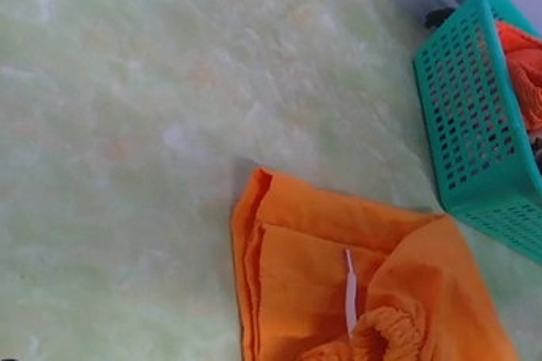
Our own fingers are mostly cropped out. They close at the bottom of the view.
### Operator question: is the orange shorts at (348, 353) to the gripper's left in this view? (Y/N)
N

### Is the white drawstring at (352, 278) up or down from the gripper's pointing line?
Down

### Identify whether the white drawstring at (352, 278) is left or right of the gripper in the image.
Right

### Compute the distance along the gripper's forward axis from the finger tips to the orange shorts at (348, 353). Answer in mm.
174 millimetres

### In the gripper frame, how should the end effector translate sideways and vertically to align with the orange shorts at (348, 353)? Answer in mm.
Right by 13 millimetres; down by 182 millimetres

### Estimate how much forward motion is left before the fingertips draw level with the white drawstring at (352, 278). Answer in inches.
9.3 inches

